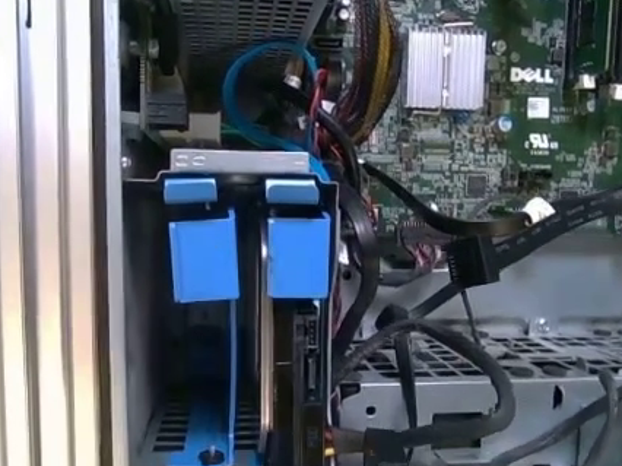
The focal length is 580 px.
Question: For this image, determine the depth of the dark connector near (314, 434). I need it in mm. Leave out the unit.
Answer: 188

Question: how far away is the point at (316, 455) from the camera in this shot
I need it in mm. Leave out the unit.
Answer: 189

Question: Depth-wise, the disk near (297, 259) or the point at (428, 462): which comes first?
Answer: disk near (297, 259)

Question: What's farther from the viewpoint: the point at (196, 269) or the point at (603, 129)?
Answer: point at (603, 129)

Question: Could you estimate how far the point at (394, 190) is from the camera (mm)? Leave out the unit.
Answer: 324

